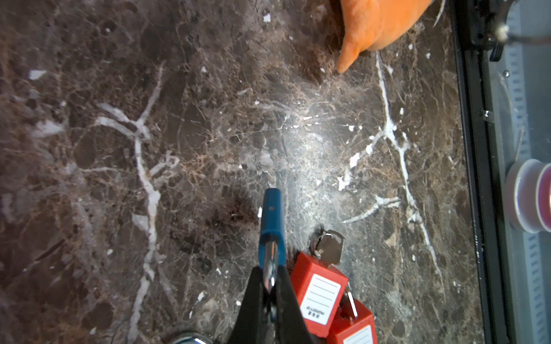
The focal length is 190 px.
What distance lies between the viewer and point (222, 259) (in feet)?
0.477

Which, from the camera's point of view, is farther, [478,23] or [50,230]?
[478,23]

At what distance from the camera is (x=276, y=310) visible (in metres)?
0.067

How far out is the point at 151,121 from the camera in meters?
0.134

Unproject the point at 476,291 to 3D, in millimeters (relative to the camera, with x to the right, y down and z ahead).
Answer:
(248, 141, 231)

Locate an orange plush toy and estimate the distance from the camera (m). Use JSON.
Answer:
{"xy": [378, 23], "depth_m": 0.135}

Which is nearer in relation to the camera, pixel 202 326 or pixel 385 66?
pixel 202 326

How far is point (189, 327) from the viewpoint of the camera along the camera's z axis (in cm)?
13.9

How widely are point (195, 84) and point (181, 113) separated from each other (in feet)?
0.075

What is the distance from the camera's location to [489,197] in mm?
241

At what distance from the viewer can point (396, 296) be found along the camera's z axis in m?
0.196

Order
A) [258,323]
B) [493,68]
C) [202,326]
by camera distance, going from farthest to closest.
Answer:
[493,68] → [202,326] → [258,323]

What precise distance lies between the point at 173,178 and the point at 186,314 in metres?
0.091

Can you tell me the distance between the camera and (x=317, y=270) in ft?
0.479

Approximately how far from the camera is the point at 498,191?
24.5 cm

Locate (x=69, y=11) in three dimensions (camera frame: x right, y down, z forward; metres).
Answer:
(-0.126, -0.091, 0.121)

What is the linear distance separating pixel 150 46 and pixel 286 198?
0.144m

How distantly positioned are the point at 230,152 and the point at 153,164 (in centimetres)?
5.3
